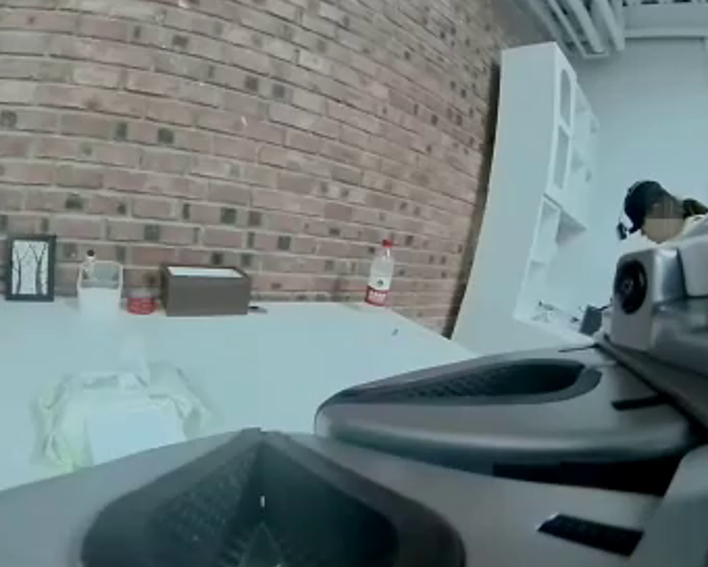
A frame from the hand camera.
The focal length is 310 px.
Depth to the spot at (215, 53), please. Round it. 24 inches.
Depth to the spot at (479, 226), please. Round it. 60 inches.
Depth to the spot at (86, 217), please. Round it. 20 inches.
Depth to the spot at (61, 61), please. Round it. 15 inches.
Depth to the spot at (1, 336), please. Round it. 12 inches.
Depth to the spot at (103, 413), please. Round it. 9 inches.
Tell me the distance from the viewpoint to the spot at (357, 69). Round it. 34 inches.
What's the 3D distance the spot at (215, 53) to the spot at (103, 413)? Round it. 31 inches.
